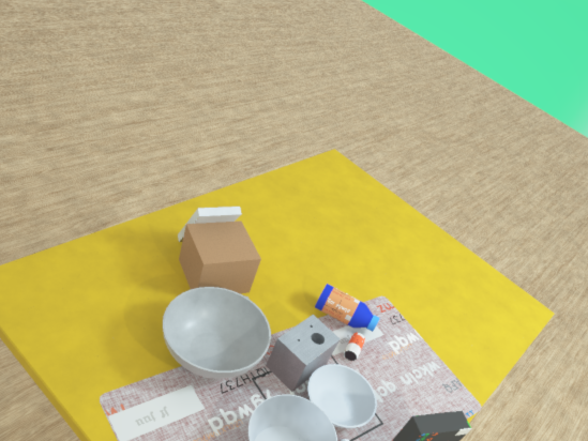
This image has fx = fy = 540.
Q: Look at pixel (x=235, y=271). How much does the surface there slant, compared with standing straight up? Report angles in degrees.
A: 0 degrees
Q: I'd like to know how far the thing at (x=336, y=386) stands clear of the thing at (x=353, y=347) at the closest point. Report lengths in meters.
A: 0.04 metres
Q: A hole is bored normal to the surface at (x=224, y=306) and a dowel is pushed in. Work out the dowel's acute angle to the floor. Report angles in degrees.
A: 31 degrees
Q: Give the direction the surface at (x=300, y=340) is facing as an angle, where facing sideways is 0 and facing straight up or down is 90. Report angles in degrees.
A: 90 degrees
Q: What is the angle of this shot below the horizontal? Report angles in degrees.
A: 36 degrees
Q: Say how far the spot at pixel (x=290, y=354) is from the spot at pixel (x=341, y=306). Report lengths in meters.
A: 0.19 metres
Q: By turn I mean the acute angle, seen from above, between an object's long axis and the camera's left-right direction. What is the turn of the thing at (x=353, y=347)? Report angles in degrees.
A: 66 degrees
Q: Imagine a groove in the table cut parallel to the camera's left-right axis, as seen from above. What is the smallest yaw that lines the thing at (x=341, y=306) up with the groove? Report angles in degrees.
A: 23 degrees
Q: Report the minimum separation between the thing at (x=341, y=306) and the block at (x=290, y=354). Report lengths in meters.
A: 0.08 metres
